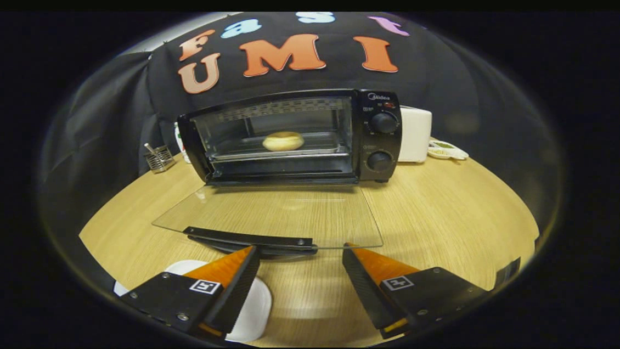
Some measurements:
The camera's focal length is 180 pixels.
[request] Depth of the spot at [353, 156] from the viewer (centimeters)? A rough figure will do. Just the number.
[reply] 25
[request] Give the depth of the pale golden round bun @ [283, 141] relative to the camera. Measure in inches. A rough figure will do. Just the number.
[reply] 12
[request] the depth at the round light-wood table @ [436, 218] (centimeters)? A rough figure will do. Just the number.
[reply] 20
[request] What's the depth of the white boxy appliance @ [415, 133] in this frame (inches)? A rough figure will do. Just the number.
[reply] 12
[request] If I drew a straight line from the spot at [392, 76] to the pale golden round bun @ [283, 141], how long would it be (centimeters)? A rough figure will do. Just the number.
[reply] 73
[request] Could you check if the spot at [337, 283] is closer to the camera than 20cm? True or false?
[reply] true
